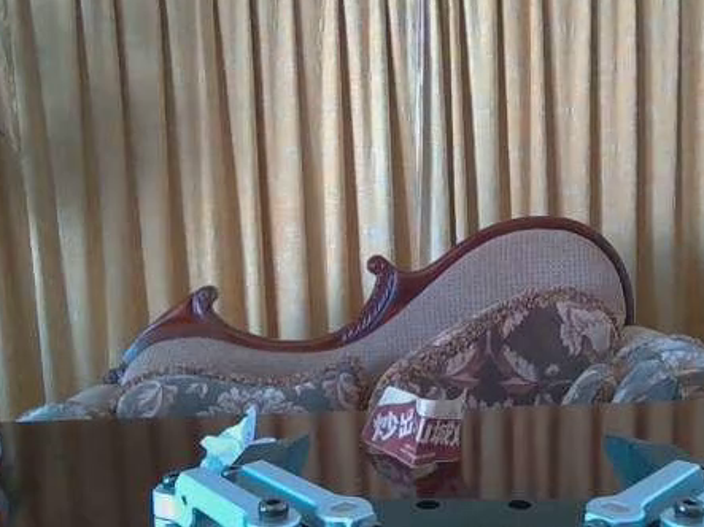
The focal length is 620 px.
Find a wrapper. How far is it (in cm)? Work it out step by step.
Location: (413, 437)
Opposite edges: (408, 467), (420, 397)
Span in pixels = √((420 - 408)² + (467 - 397)²) = 71 px
True span ≈ 7.5 cm
Depth = focal length · true span / span in pixels = 620 · 7.5 / 71 = 65.5 cm
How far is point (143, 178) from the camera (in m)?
2.493
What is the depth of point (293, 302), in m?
2.529
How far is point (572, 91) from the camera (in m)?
2.501
